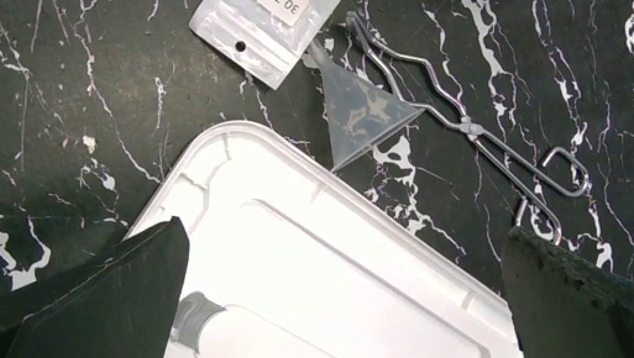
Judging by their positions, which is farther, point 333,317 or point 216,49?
point 333,317

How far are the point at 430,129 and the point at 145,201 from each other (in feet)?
0.605

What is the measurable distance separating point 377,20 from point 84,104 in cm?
17.7

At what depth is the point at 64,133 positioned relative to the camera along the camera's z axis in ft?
0.894

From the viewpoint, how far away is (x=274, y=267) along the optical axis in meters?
0.311

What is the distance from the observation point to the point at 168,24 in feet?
0.947

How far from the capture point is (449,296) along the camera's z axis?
35.6cm

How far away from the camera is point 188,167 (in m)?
0.288

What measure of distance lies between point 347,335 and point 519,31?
0.245m

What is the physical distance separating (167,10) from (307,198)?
128 mm

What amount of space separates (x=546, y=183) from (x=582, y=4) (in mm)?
144

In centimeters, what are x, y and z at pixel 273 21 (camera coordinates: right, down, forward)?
(-2.4, -8.7, 29.7)

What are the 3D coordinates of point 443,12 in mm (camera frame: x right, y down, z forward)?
(85, -112, 353)

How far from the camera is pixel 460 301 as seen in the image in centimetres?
35.9

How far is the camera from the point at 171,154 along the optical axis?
0.958ft

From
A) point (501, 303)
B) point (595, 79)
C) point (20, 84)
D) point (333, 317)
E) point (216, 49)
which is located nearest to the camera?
point (20, 84)

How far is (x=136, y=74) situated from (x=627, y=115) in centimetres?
37.8

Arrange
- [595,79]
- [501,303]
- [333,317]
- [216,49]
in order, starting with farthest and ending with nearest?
[595,79]
[501,303]
[333,317]
[216,49]

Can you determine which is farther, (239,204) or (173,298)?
(239,204)

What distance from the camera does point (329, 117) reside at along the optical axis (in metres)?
0.321

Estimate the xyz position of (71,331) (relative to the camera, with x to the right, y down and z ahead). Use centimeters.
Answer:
(-4.1, 2.6, 9.2)

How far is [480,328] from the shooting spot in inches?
14.37

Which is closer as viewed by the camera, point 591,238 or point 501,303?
point 501,303
